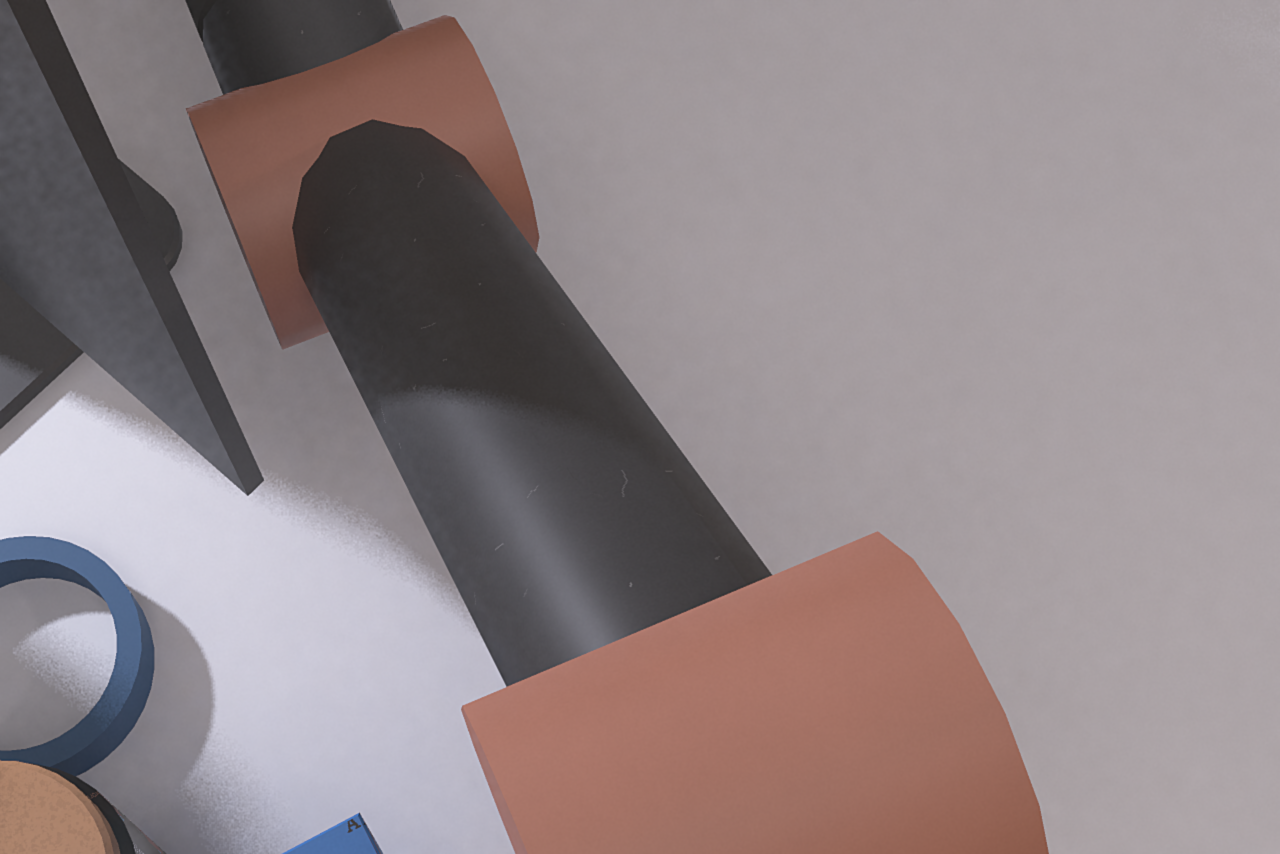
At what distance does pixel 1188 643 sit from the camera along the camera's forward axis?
81.1 centimetres

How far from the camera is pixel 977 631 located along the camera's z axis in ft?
2.664

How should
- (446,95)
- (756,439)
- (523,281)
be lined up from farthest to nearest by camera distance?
(756,439) > (446,95) > (523,281)

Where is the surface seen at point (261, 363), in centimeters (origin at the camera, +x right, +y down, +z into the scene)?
(-15.8, -2.7, 85.4)

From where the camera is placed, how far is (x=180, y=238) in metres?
0.870

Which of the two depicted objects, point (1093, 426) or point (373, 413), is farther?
point (1093, 426)

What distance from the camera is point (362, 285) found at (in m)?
0.567

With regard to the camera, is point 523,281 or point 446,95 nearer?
point 523,281

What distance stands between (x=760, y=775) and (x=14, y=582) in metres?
0.522

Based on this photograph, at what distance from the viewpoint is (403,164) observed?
60.6 cm

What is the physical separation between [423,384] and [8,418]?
38.2cm

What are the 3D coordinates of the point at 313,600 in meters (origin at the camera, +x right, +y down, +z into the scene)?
(-0.130, 0.069, 0.815)

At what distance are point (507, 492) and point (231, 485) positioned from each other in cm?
39.1

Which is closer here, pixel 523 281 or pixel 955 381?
pixel 523 281

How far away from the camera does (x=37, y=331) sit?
2.783 ft

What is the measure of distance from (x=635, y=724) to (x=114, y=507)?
0.499 metres

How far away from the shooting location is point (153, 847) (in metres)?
0.695

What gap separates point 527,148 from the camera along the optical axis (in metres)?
0.895

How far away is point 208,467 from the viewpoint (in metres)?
0.836

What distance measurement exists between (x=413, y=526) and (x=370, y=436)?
0.044 metres

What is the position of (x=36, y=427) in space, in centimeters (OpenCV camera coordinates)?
(-24.9, 0.0, 84.3)

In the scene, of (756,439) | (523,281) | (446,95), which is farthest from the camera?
(756,439)

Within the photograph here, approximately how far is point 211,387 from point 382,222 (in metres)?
0.089
